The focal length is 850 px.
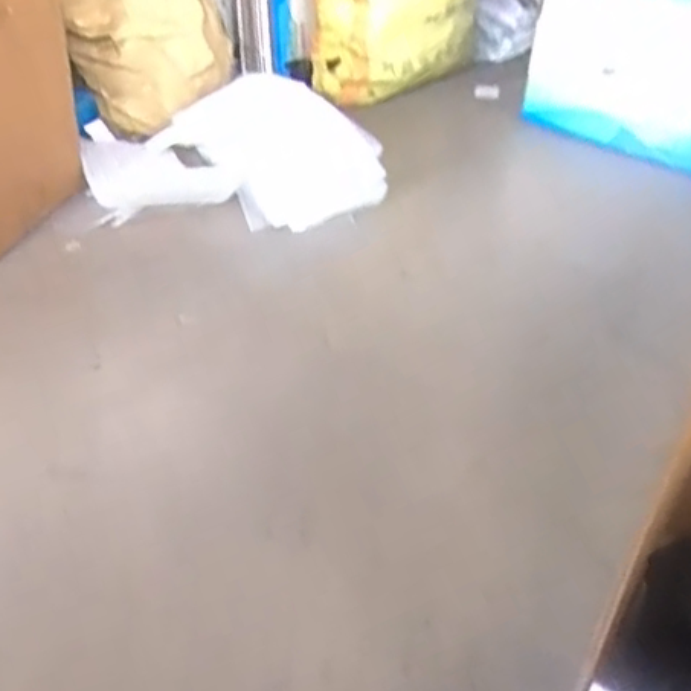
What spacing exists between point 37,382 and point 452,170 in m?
0.918

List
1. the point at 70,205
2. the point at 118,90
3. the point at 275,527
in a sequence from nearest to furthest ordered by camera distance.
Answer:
the point at 275,527 → the point at 70,205 → the point at 118,90

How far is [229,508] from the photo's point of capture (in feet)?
3.257

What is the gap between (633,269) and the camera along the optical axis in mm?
1387

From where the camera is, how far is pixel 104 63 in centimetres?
182.7

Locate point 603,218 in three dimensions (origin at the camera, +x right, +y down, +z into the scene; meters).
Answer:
(0.440, -0.218, 1.541)

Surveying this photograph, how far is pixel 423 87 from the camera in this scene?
6.961ft

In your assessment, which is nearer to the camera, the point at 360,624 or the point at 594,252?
the point at 360,624

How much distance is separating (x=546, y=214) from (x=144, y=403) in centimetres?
81.2

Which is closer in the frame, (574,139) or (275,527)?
(275,527)

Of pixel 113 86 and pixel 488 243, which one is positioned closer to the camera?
pixel 488 243

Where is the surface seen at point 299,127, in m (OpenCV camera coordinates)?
(-0.089, -0.410, 1.606)

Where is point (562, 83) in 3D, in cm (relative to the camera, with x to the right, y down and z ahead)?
(44.8, -55.1, 186.7)

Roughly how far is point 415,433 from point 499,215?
552mm

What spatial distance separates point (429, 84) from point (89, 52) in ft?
2.695

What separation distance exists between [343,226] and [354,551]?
0.721 metres

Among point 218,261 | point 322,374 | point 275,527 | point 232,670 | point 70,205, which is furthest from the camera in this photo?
point 70,205

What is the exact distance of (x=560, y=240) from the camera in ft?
4.830

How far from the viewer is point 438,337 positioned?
1.302 metres

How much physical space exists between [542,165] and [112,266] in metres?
0.886

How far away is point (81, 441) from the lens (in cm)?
106.4

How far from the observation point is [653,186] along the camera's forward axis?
1731 millimetres

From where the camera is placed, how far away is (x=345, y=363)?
4.184ft
